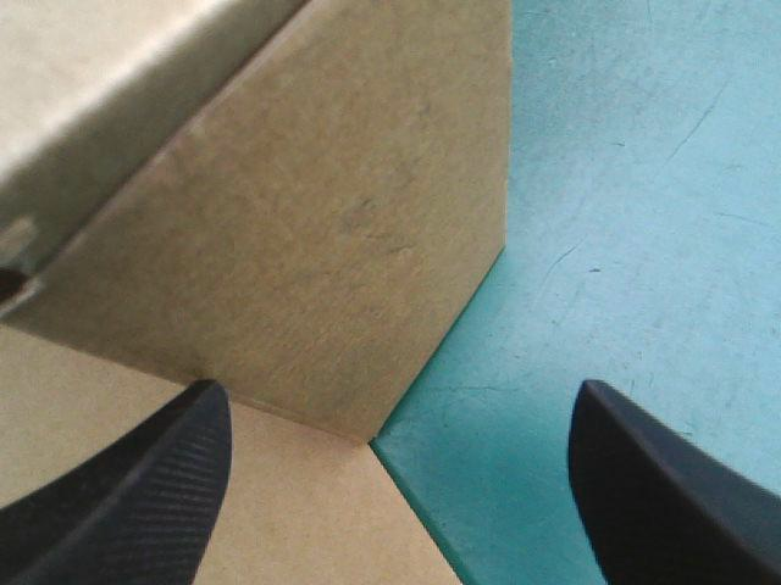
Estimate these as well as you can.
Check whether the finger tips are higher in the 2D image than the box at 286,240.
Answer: No.
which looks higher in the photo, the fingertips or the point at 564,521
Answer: The fingertips are higher in the photo.
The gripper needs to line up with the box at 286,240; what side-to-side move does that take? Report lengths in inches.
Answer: 0.8 in left, more or less.
